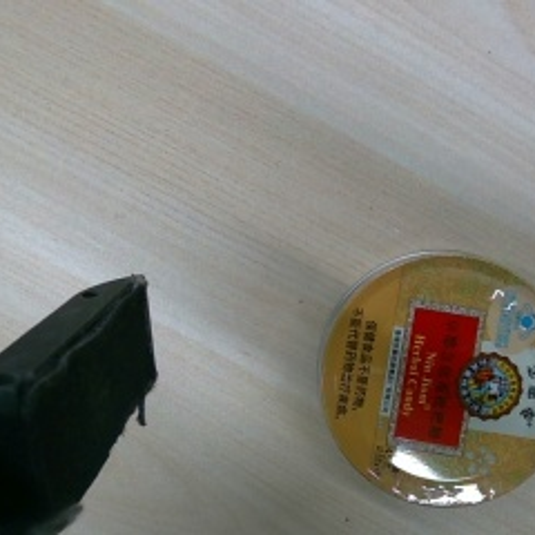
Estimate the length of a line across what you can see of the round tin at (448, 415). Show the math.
True span ≈ 6.6 cm
Edge pixels: (448, 253), (448, 504)
Span in the image = 504 − 253 = 251 px
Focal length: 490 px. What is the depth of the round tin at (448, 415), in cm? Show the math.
Distance from the camera = focal length × true span / span in the image = 490 × 6.6 / 251 = 12.9 cm
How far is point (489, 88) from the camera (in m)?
0.153
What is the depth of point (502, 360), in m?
0.125
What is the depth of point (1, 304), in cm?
15.4
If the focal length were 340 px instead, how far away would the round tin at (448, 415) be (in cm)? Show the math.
Distance from the camera = focal length × true span / span in the image = 340 × 6.6 / 251 = 8.9 cm
